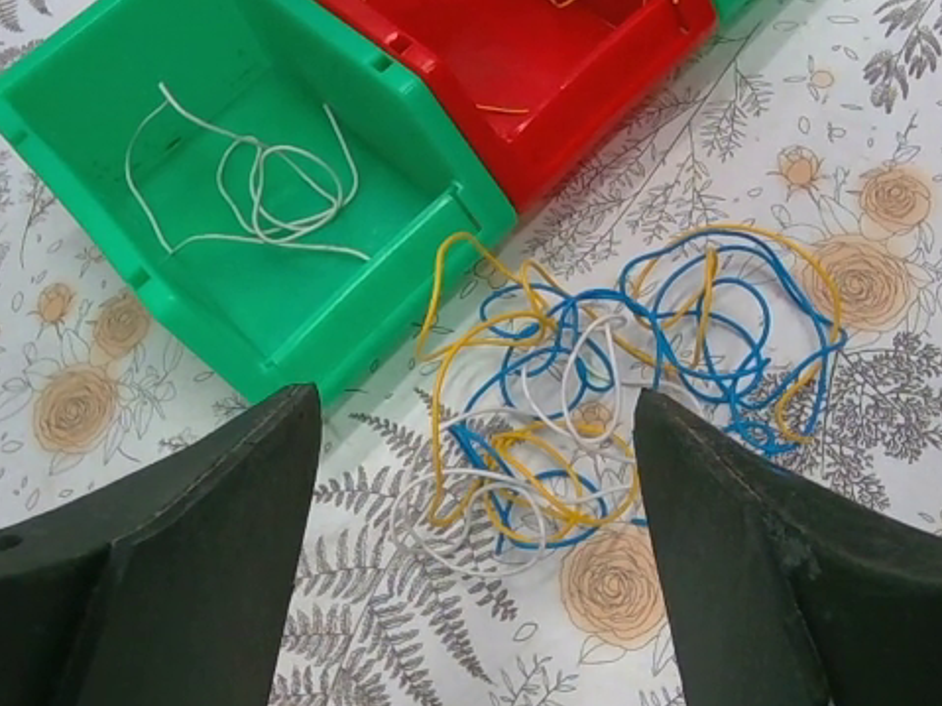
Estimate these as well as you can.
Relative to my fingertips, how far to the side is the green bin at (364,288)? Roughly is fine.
I'd say 4 cm to the left.
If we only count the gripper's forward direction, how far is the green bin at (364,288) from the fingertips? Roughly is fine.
10 cm ahead.
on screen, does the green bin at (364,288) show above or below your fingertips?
In the frame, the green bin at (364,288) is above the fingertips.
